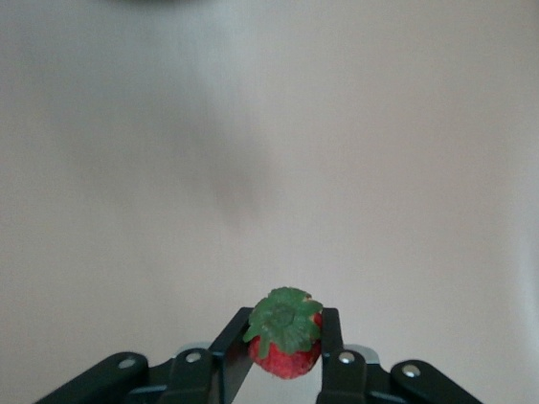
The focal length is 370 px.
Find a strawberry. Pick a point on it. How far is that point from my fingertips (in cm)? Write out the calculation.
Where the fingertips would meet: pixel (286, 343), depth ~ 16.4 cm
Strawberry: pixel (283, 332), depth ~ 13.1 cm
Forward = object depth - fingertip depth = 13.1 - 16.4 = -3.3 cm
Right of the fingertips ~ 0.1 cm
Down from the fingertips ~ -1.7 cm
Total distance = sqrt(forward**2 + right**2 + down**2) = sqrt((-3.3)**2 + 0.1**2 + (-1.7)**2) = 3.7 cm
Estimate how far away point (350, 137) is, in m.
0.293
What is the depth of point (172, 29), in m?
0.265
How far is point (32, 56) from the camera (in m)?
0.250
